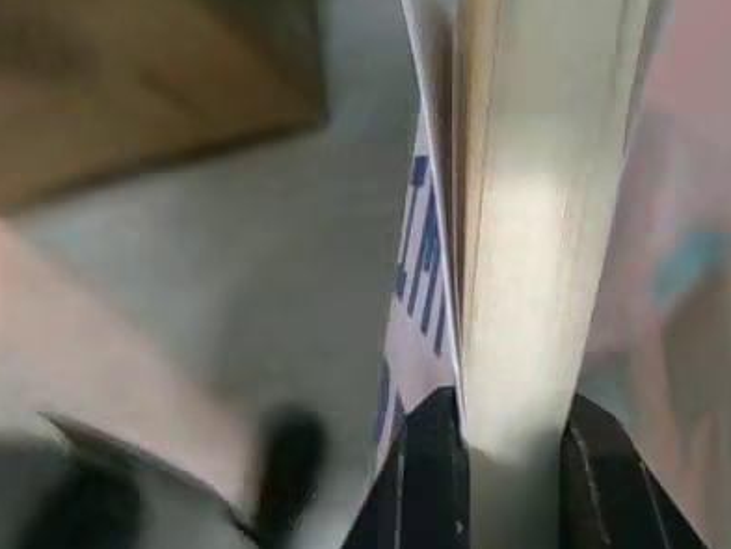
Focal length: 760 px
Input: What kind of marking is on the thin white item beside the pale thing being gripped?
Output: It has dark blue markings that look like bold lettering or stripes.
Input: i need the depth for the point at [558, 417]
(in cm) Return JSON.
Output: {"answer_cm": 8.3}
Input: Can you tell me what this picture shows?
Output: A gripper with two black fingers holds what looks like a pale book or stack of papers by its edge, next to a thin white item with blue markings, above a blurry grey floor with a brown object at the upper left.
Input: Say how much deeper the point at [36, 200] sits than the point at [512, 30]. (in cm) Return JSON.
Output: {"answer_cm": 83.1}
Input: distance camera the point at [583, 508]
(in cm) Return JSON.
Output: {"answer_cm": 7.7}
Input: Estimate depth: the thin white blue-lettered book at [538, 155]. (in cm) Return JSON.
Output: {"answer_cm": 7.6}
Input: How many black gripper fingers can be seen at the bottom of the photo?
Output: There are two black gripper fingers.
